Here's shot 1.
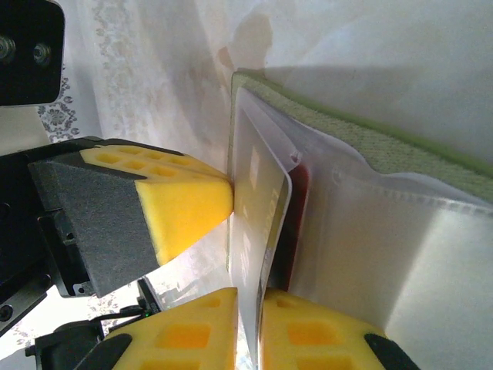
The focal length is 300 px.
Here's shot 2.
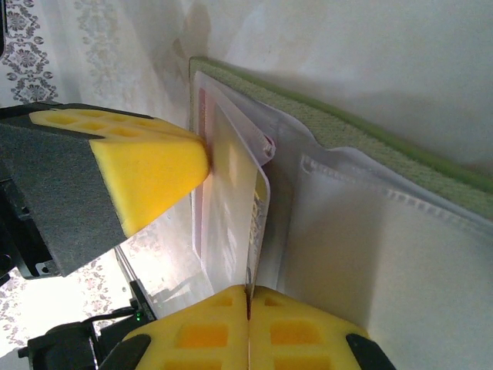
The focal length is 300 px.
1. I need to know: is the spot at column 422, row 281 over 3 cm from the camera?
yes
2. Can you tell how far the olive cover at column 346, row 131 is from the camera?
Estimated at 6.8 cm.
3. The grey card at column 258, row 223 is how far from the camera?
Roughly 9.8 cm from the viewpoint.
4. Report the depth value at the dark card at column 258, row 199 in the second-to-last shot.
That's 10.0 cm.
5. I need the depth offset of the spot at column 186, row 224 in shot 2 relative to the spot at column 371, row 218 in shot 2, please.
My estimate is 12.2 cm.
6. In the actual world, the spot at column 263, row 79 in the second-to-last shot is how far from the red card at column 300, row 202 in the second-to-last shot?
I'd say 4.7 cm.
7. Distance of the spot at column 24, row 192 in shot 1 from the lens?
11.7 cm from the camera.
